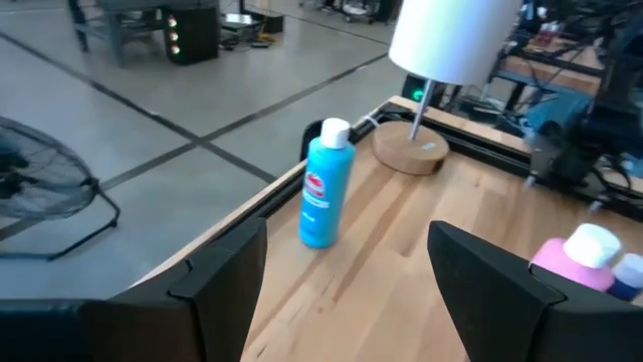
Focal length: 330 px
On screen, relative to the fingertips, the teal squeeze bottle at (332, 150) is higher.
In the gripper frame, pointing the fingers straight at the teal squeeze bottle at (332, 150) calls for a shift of 0.2 cm to the left and 2.7 cm down.
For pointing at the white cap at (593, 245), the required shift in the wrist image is down.
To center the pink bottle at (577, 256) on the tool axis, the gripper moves 18.4 cm to the right and 8.1 cm down.
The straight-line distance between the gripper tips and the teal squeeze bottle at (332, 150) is 23.1 cm.
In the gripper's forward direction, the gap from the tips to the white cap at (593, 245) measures 11.4 cm.
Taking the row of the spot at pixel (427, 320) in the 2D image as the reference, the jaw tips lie above it.
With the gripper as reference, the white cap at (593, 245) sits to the right.
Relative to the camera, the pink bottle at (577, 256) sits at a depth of 24.7 cm.
